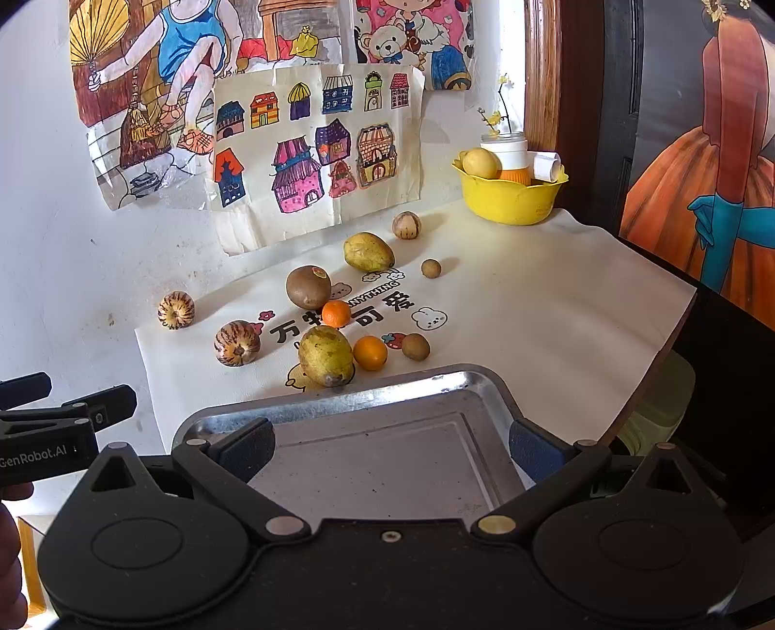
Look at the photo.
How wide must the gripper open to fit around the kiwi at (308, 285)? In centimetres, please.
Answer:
5.6 cm
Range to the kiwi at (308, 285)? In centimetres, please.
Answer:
42.4 cm
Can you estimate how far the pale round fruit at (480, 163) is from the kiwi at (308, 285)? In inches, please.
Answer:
13.3 in
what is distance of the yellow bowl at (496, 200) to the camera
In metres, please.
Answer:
0.560 m
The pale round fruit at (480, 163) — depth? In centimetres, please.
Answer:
52.2 cm
